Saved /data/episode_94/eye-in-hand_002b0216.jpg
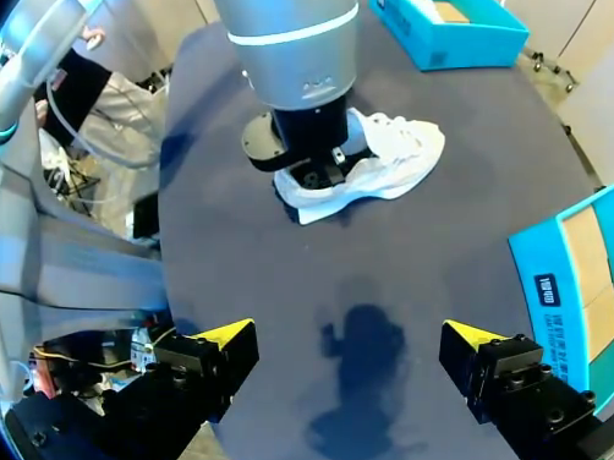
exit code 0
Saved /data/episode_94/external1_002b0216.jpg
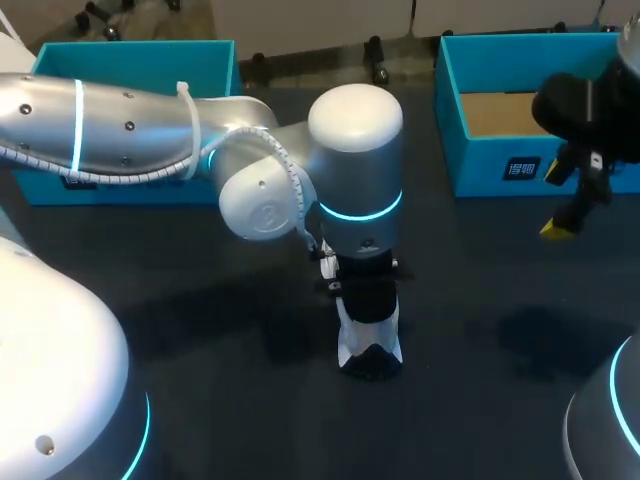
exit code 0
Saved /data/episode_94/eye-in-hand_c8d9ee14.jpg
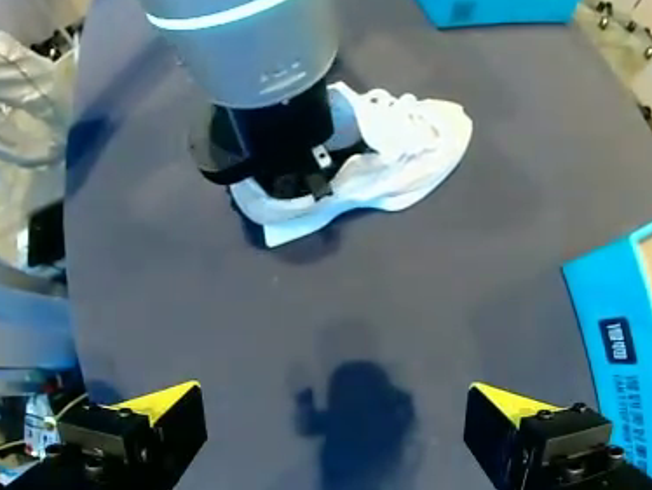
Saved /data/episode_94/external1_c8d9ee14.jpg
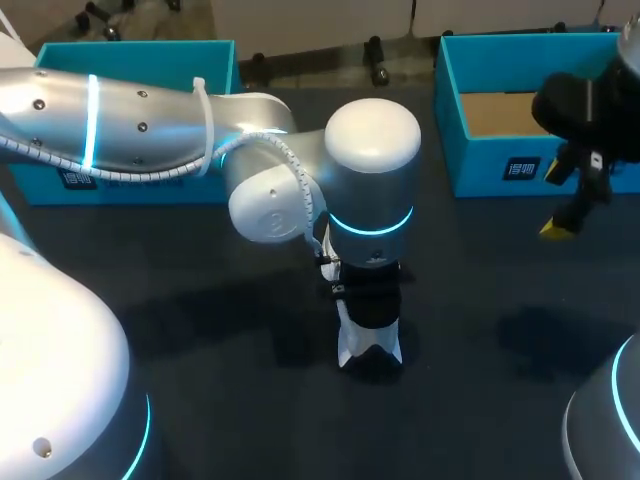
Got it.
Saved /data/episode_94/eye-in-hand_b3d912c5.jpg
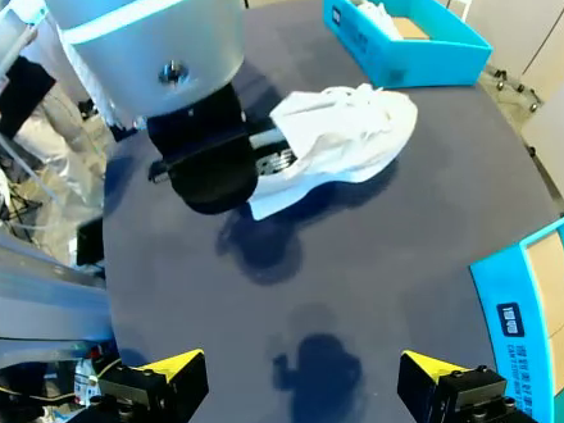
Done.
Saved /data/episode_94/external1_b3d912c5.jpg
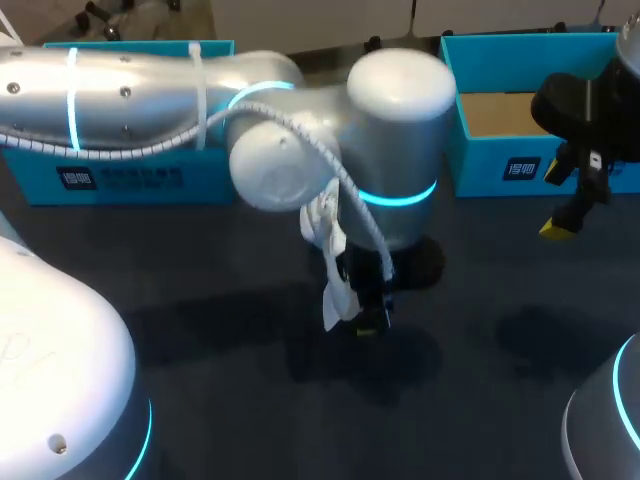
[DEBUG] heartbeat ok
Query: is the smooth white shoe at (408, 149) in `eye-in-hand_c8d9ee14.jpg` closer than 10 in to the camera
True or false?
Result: False.
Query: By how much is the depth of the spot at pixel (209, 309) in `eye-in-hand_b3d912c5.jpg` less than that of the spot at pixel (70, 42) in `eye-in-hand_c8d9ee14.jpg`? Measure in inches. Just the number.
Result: 48.1
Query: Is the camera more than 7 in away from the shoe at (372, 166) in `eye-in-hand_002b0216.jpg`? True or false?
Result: True.
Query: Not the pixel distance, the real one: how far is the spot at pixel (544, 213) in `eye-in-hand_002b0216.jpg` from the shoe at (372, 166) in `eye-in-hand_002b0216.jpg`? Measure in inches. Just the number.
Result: 14.7
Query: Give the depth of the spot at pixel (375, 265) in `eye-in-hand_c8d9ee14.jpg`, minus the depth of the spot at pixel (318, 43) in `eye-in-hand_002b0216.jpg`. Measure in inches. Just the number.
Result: 10.8
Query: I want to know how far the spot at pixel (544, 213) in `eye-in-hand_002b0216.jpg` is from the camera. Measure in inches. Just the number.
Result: 13.4
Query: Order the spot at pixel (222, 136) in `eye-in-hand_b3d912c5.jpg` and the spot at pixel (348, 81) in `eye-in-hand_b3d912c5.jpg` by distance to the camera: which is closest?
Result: spot at pixel (222, 136) in `eye-in-hand_b3d912c5.jpg`
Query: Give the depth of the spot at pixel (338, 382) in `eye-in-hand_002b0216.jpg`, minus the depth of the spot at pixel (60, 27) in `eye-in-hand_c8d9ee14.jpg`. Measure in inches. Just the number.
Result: -45.7
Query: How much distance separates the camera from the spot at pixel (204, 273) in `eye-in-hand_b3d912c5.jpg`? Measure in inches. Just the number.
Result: 16.5
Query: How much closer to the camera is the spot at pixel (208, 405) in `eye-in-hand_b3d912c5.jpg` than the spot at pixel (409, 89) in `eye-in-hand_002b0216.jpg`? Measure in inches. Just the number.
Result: 4.7
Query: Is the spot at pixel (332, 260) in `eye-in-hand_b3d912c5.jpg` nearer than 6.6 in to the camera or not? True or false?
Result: False.
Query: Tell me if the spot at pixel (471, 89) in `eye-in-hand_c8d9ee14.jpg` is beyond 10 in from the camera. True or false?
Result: True.
